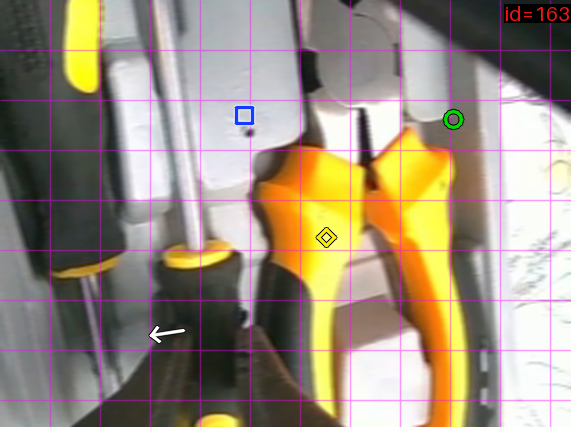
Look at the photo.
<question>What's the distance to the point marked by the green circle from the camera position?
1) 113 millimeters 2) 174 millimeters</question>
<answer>2)</answer>
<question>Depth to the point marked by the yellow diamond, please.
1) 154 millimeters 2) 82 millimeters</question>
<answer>1)</answer>
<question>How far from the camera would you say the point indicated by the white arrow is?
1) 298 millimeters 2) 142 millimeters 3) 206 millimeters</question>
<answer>2)</answer>
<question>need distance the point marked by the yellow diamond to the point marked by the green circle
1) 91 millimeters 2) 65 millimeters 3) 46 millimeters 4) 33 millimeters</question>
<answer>3)</answer>
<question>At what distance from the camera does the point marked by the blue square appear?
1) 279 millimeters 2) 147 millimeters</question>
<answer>2)</answer>
